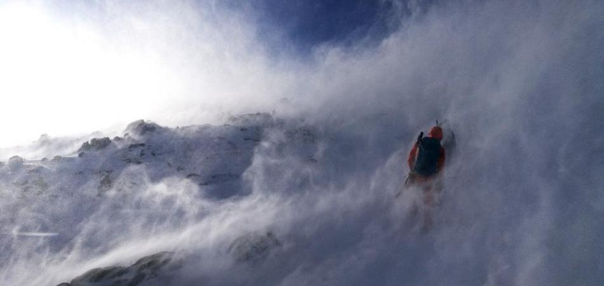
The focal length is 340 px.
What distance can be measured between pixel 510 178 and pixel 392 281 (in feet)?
26.9

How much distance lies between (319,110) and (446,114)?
12.7 m

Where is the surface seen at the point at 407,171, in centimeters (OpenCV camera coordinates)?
(584, 157, 1875)

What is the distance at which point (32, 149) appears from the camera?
27469 mm

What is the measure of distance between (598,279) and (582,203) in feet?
13.0

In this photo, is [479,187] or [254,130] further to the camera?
[254,130]

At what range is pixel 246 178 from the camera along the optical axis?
65.8 ft

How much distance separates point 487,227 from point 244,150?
1554 centimetres

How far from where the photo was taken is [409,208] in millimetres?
14719

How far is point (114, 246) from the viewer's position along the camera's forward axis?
14023 millimetres

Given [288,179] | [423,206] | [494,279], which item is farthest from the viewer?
[288,179]

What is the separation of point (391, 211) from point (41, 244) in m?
15.2

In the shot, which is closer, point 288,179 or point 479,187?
point 479,187

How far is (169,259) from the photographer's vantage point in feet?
40.8

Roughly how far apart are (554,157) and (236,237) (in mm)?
14421

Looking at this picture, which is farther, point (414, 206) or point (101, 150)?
point (101, 150)

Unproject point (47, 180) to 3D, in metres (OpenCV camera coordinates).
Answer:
(-13.66, 2.00, 18.12)

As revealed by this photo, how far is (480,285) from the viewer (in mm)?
10297

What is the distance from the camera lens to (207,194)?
711 inches

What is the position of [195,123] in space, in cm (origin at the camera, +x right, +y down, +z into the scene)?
(-987, -180, 3131)

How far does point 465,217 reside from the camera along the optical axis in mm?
13922

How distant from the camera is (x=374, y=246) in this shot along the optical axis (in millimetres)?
12977

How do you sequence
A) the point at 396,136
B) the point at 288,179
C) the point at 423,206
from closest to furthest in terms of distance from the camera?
the point at 423,206 → the point at 288,179 → the point at 396,136
